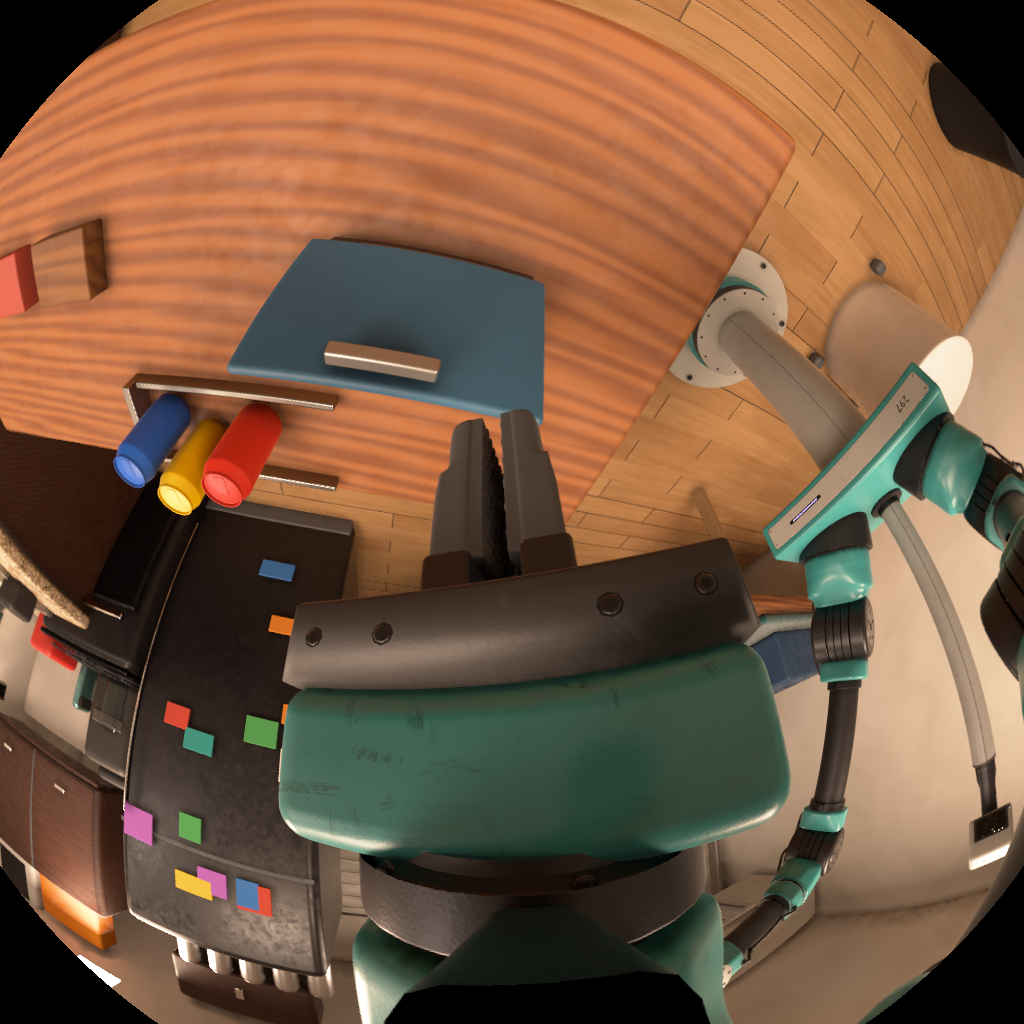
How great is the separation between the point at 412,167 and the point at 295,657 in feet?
1.085

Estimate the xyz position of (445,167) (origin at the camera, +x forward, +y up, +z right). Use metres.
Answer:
(0.202, 0.269, -0.052)

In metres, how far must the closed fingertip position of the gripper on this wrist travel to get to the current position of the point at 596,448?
0.341

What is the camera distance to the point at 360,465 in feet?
1.466

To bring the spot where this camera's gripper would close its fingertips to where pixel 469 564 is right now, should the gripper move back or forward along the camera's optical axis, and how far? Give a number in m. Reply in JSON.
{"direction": "back", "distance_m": 0.049}

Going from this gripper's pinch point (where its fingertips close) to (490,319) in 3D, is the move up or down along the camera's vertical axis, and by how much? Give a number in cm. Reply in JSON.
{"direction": "up", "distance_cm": 10.2}

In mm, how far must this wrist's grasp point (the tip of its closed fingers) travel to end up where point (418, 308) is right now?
137

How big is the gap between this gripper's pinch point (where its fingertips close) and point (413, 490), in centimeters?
38.1

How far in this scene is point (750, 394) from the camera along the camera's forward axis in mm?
1263

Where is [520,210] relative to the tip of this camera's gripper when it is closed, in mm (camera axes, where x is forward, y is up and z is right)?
(107, 226, 9)

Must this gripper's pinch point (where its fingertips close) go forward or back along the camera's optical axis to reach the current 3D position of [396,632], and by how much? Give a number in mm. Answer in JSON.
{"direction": "back", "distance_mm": 63}

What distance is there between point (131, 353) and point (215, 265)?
19.1 cm

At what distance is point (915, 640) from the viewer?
1047 millimetres

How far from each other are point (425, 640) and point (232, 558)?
1843 mm

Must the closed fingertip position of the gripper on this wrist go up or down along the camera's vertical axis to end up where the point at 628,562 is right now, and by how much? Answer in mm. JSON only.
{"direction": "down", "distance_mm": 28}

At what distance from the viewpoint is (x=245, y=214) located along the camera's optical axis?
19.5cm

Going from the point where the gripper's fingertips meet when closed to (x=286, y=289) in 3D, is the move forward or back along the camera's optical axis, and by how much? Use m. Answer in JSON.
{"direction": "forward", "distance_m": 0.047}

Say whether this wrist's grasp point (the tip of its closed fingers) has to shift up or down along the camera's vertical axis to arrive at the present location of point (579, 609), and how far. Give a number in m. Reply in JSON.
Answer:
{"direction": "down", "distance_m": 0.036}

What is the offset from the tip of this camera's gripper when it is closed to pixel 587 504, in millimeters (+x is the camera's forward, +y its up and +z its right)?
(1621, 16, 360)

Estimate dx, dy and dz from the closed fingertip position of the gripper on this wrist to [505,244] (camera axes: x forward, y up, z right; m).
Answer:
(0.130, 0.206, -0.003)
